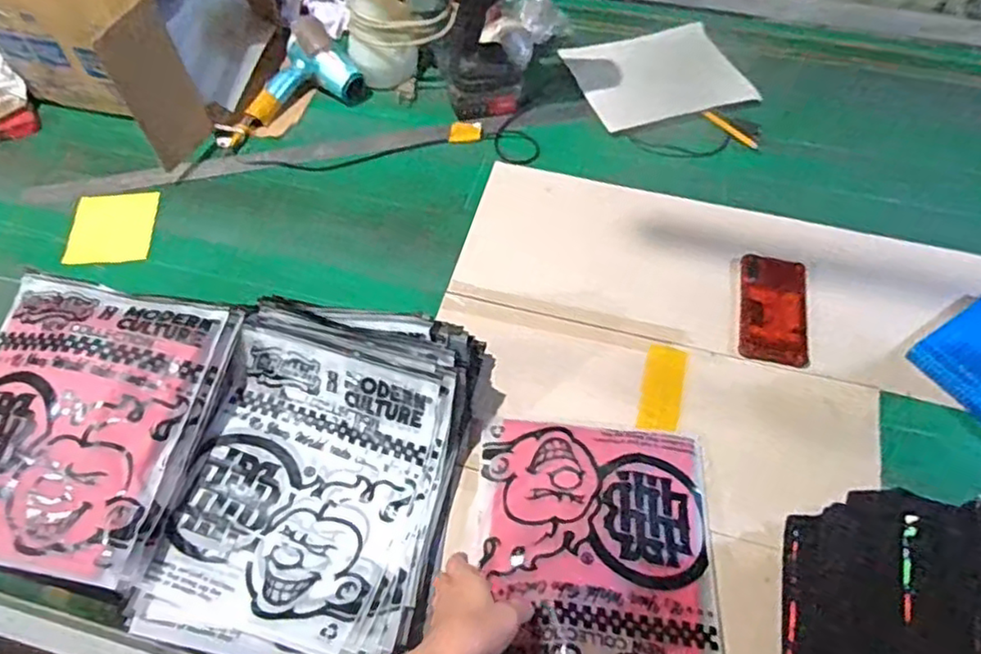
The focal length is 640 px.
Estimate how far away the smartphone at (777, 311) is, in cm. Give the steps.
Edges: (776, 258), (774, 363)
Actual size across the view ≈ 13.2 cm
Size in pixels = √((776 − 774)² + (363 − 258)²) = 105 px
Distance from the camera = focal length × actual size / size in pixels = 640 × 13.2 / 105 = 80.5 cm
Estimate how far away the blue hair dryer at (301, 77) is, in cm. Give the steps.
Edges: (215, 132), (364, 77)
Actual size across the view ≈ 24.8 cm
Size in pixels = √((364 − 215)² + (132 − 77)²) = 159 px
Distance from the camera = focal length × actual size / size in pixels = 640 × 24.8 / 159 = 99.8 cm
